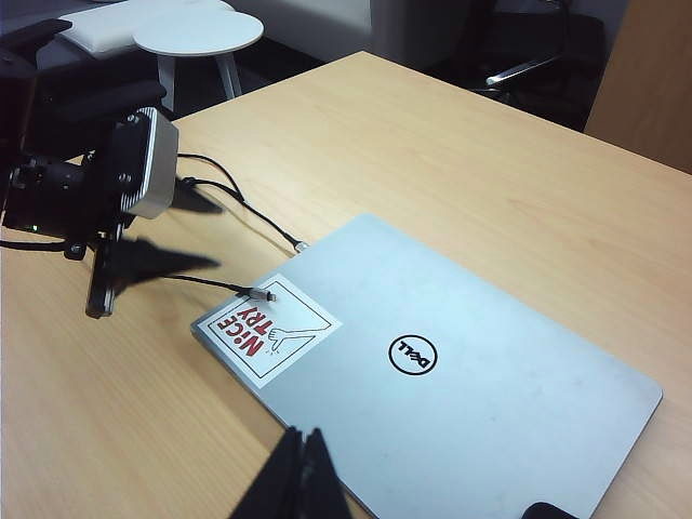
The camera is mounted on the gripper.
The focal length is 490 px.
<question>Judged from the camera's view, is the sentence 'the Dell logo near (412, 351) is not on the gripper's left' false or true?</question>
<answer>true</answer>
<question>To slide the laptop to the horizontal centre of the photo, which way should it move, right or left?</question>
<answer>left</answer>
<question>During a left-to-right gripper sweep in the camera's view, is the laptop reached before or after the gripper's present spot?</question>
<answer>after</answer>
